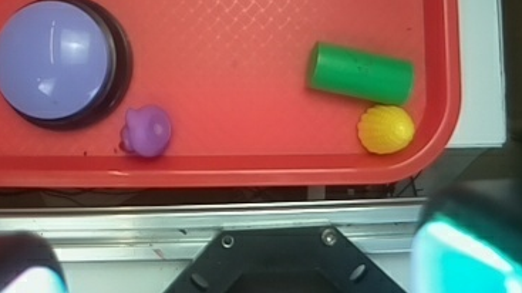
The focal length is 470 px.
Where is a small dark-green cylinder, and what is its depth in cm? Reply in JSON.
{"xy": [360, 73], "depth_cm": 29.3}
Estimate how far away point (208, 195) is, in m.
0.31
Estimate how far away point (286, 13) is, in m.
0.32
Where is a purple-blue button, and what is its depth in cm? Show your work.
Pixel: (56, 57)
Edges: (54, 0), (54, 125)
Apparent size = 125 − 0 = 125 px
Physical size ≈ 7.7 cm
Distance = focal length × physical size ÷ apparent size = 470 × 7.7 ÷ 125 = 29.0 cm
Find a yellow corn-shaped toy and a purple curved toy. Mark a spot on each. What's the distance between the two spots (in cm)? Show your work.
Yellow corn-shaped toy: pixel (387, 130), depth ≈ 28.9 cm
Purple curved toy: pixel (147, 130), depth ≈ 29.2 cm
Offset in the image plane ≈ 14.9 cm
Depth offset = 29.2 − 28.9 = 0.3 cm
Total distance = √(offset in the image plane² + depth offset²) = √(14.9² + 0.3²) = 14.9 cm
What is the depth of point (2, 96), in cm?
31.1
